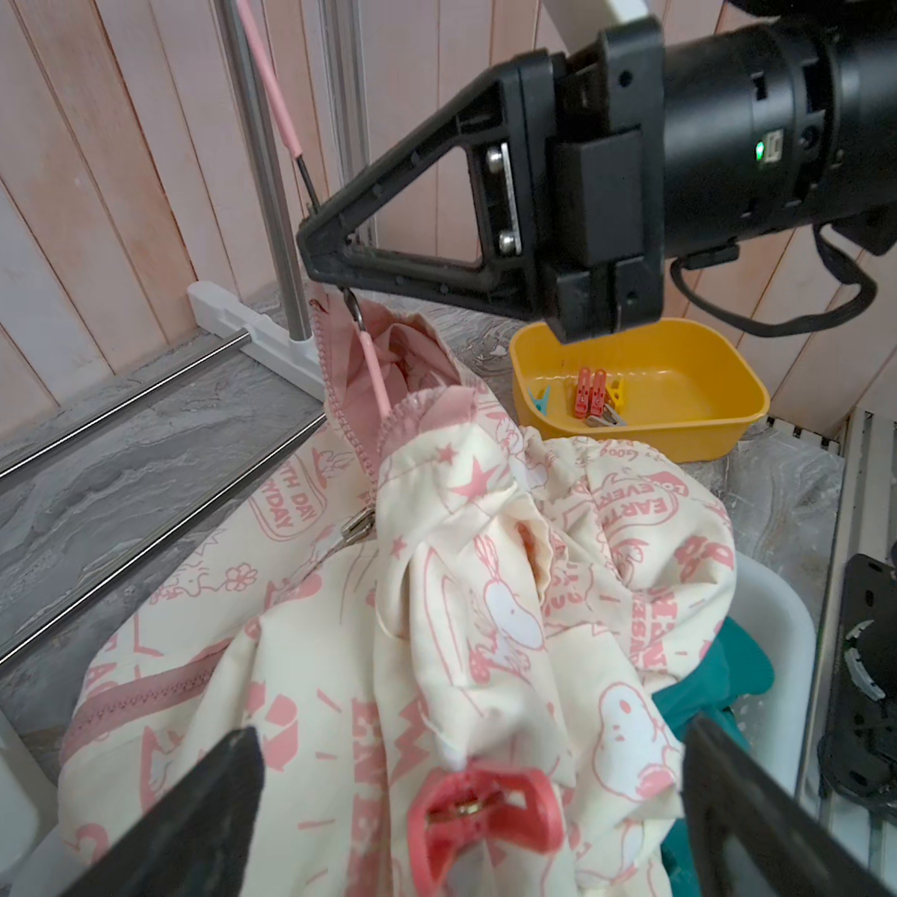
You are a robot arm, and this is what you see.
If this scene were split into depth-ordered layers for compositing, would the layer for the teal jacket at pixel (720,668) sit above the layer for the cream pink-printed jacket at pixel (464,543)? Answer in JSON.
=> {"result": "no"}
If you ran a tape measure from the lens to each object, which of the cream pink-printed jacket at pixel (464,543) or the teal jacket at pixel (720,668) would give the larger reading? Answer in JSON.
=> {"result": "the teal jacket"}
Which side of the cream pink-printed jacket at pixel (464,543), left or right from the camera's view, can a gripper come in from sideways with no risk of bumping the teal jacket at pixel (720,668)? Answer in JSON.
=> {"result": "left"}
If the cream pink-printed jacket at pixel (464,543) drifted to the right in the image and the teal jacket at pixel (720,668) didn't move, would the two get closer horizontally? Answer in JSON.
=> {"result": "yes"}
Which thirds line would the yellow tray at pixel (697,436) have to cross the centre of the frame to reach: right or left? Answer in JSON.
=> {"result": "left"}
